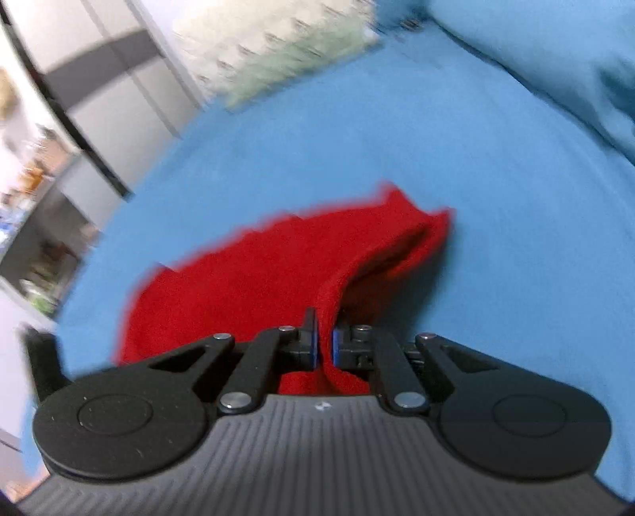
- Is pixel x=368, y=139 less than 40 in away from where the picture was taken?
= Yep
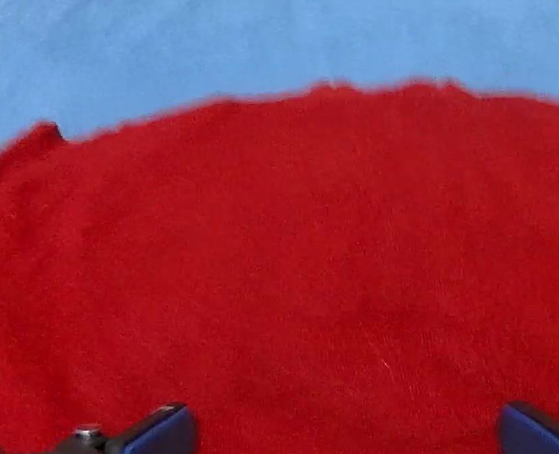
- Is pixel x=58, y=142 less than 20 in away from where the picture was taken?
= Yep
